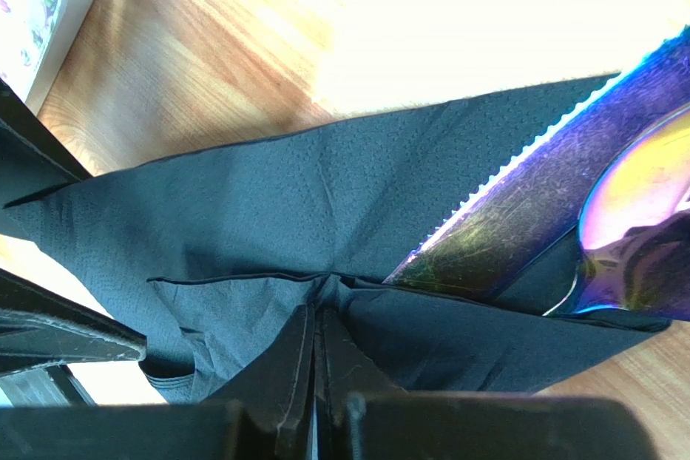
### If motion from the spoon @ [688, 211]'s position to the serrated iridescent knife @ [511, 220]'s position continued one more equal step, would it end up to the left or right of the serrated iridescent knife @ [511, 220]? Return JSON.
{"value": "left"}

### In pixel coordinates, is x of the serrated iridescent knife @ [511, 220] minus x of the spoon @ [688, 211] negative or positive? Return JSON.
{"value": "negative"}

